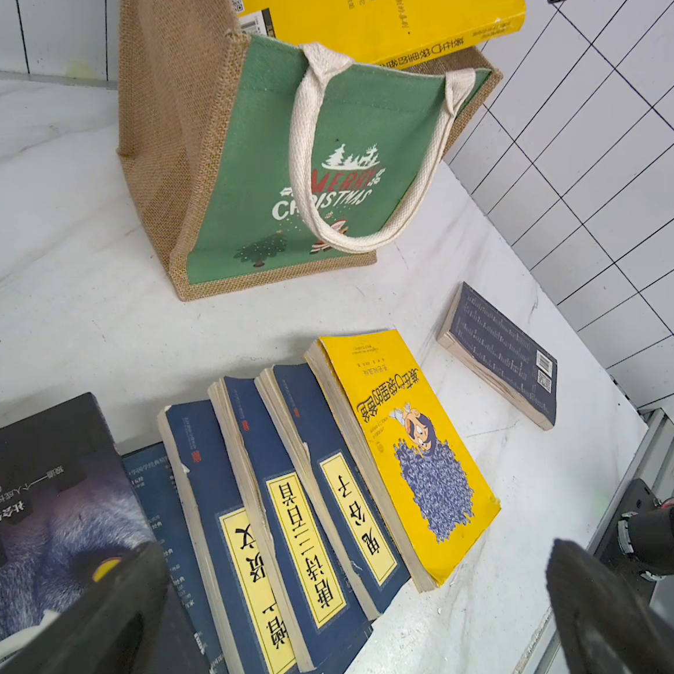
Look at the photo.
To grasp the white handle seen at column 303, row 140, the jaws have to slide left.
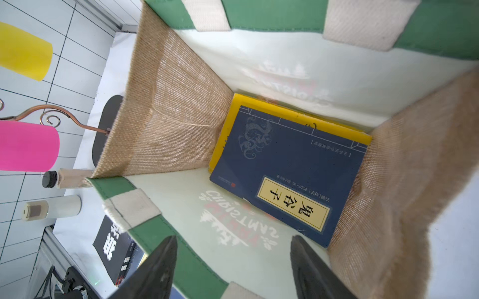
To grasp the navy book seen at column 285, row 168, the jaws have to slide right.
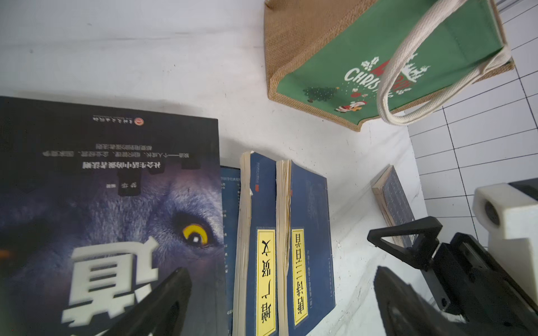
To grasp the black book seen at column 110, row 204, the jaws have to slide left.
